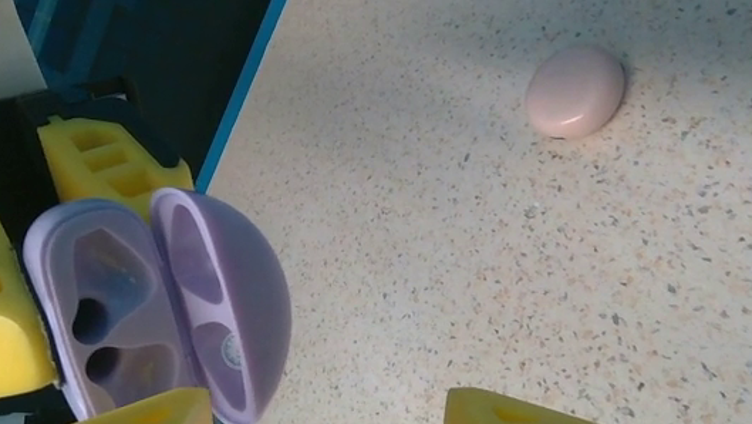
> If this photo were mirrored left to right, would the pinkish round disc end up on the right half?
A) no
B) yes
A
> Is the pinkish round disc farther from the right or left edge of the photo?
A) left
B) right
A
